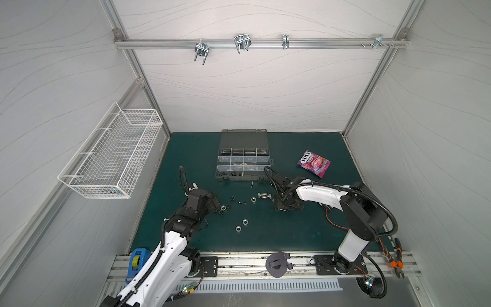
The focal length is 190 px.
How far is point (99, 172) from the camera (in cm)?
66.2
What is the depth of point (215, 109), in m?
1.122
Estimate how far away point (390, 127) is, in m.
0.894
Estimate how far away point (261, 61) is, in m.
0.908
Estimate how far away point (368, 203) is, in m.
0.521
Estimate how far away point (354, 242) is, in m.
0.565
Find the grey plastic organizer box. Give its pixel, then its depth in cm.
(242, 154), 107.2 cm
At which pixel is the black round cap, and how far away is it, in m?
(277, 264), 0.737 m
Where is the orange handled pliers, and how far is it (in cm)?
(399, 262), 75.6 cm
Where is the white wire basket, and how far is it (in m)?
(111, 163), 0.699 m
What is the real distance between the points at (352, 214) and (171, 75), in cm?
99.3
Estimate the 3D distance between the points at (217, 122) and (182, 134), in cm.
24.3
